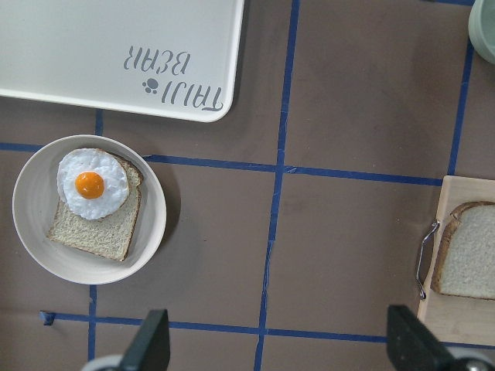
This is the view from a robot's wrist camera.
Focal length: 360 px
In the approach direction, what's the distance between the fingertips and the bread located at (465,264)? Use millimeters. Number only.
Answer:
320
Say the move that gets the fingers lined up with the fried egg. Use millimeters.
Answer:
left by 211, up by 34
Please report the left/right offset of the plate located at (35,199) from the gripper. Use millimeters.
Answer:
left by 298
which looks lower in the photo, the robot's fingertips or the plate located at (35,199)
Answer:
the robot's fingertips
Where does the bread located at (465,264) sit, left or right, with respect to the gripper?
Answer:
right
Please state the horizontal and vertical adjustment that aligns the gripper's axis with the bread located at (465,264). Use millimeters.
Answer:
right by 280, down by 86
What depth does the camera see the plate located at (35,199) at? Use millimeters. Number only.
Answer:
479
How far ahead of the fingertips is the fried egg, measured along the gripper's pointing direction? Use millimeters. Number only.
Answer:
297
